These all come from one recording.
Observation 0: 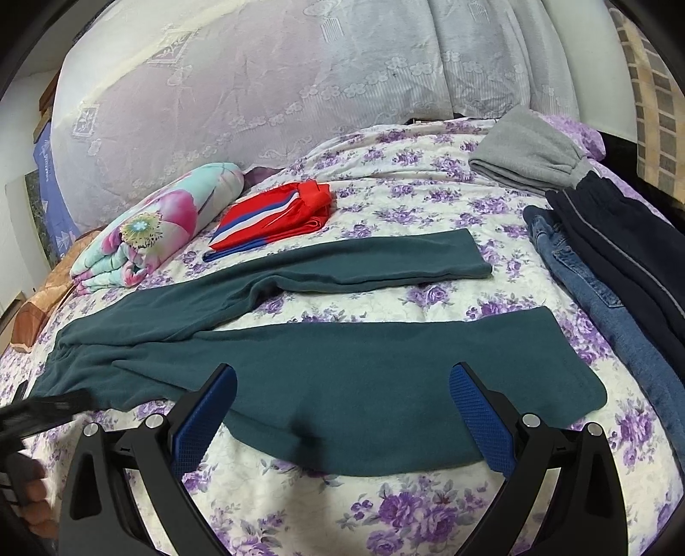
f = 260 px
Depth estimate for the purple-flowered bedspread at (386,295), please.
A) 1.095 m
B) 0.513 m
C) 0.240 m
C) 0.240 m
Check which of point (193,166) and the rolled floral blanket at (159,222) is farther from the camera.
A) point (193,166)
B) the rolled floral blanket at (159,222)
A) point (193,166)
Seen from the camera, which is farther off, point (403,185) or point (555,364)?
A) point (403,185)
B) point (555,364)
A) point (403,185)
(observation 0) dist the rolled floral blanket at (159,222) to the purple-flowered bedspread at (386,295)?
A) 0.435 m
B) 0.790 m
A) 0.435 m
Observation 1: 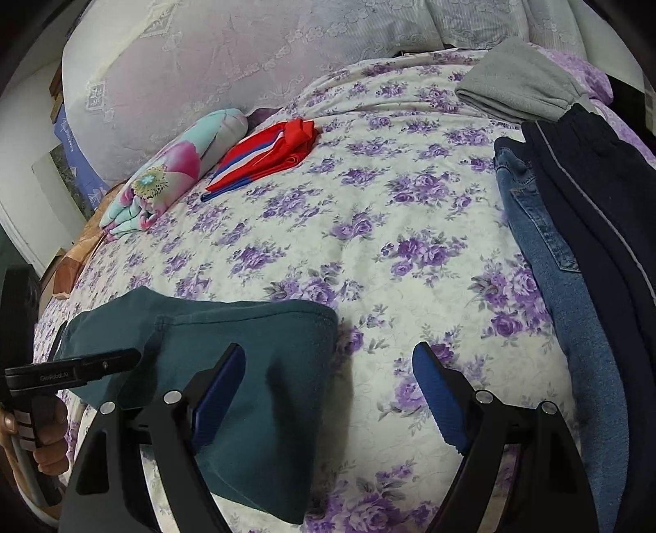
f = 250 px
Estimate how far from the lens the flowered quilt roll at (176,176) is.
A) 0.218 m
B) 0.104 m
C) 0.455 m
C) 0.455 m
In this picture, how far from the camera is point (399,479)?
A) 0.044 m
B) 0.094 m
B) 0.094 m
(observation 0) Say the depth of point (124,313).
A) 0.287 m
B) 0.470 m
A) 0.287 m
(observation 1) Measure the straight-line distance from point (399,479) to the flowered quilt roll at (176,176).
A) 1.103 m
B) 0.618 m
B) 0.618 m
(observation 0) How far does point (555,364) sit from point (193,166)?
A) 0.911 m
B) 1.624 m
A) 0.911 m
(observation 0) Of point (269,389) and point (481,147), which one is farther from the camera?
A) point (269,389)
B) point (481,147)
B) point (481,147)
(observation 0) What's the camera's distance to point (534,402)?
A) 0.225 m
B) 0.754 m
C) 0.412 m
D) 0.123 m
D) 0.123 m
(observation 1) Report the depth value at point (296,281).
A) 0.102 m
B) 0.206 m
B) 0.206 m
